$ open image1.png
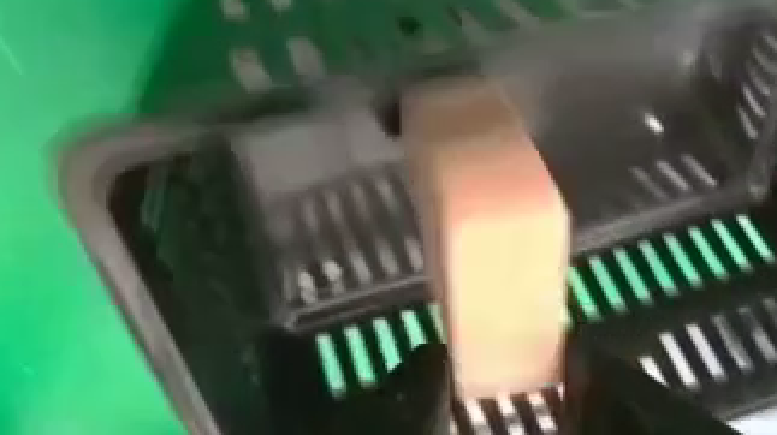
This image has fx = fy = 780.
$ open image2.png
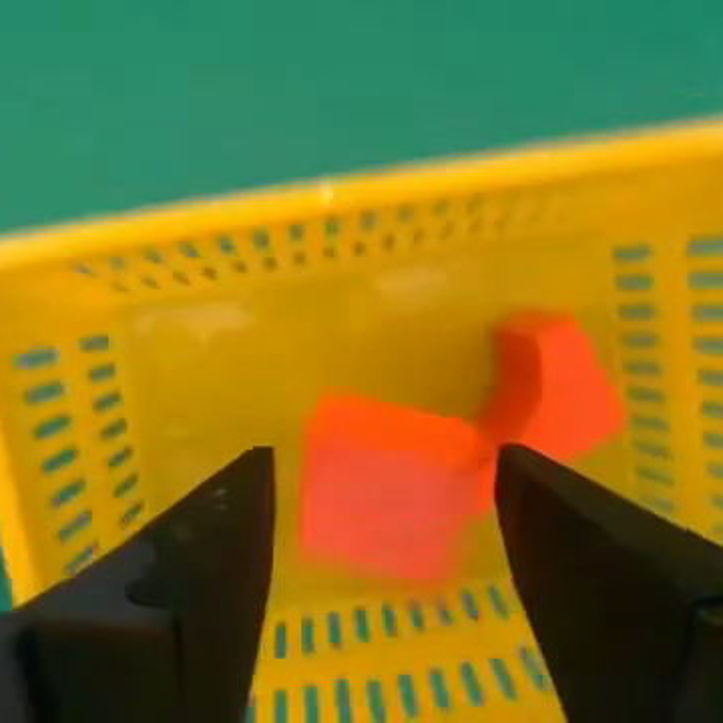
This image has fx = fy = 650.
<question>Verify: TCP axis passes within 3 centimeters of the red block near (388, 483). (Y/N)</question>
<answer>Y</answer>
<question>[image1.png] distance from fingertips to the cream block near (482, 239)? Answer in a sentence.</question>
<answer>Measured from the fingertips, the cream block near (482, 239) is 2.7 centimeters away.</answer>
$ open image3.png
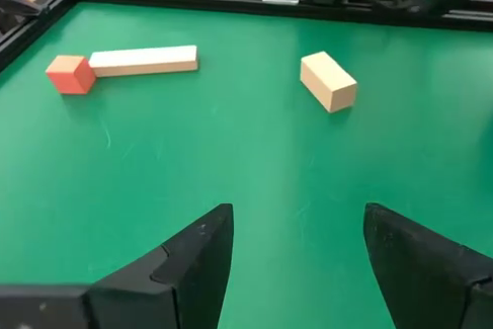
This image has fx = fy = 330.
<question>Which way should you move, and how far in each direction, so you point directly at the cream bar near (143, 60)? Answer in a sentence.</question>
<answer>The horizontal and vertical correction to target the cream bar near (143, 60) is 15.3 centimeters left and 4.3 centimeters up.</answer>
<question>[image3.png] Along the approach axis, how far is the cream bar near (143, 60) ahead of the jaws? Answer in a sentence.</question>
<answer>The forward distance from the fingertips along the approach axis to the cream bar near (143, 60) is 28.9 centimeters.</answer>
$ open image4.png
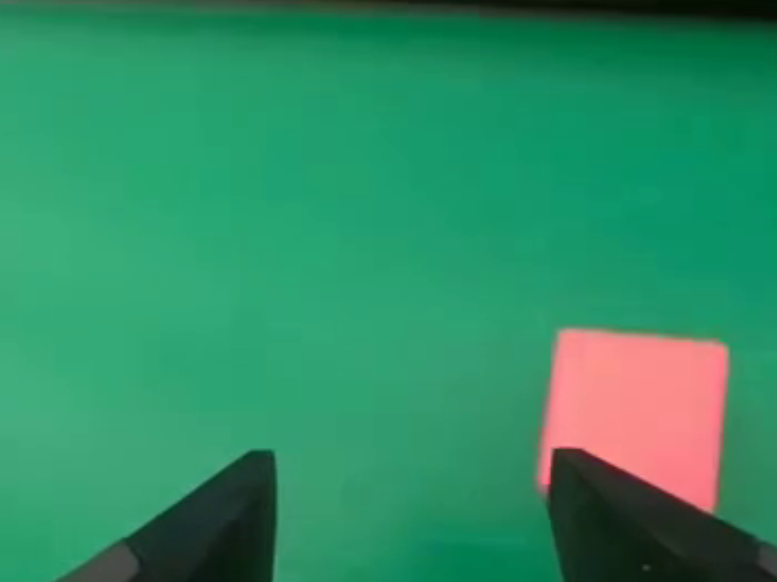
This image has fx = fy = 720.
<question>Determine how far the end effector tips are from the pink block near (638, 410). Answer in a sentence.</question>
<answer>The separation between the fingertips and the pink block near (638, 410) measures 5.0 centimeters.</answer>
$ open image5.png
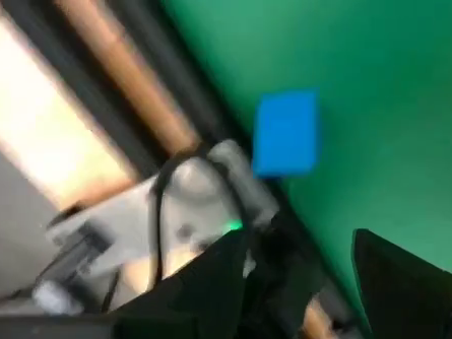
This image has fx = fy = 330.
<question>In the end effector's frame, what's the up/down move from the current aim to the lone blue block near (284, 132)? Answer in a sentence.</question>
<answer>In gripper coordinates, the vertical delta from the gripper's pointing axis to the lone blue block near (284, 132) is 2.7 centimeters up.</answer>
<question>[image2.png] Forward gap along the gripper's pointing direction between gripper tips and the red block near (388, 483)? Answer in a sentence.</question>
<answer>Depth-wise, along the approach, the red block near (388, 483) lies in front of the fingers by 2.4 centimeters.</answer>
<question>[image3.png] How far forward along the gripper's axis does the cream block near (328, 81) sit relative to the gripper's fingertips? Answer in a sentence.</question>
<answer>The fingertips would come level with the cream block near (328, 81) after a forward move of 23.0 centimeters.</answer>
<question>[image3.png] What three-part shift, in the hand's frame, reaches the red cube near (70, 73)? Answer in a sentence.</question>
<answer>Seen from the gripper's frame, the fingertips reach the red cube near (70, 73) by moving 21.5 centimeters left, 3.2 centimeters up and 24.8 centimeters forward.</answer>
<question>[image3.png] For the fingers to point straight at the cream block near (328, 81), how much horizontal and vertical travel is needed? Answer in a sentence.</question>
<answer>To point right at the cream block near (328, 81), I need to shift 4.6 centimeters right and 2.5 centimeters up.</answer>
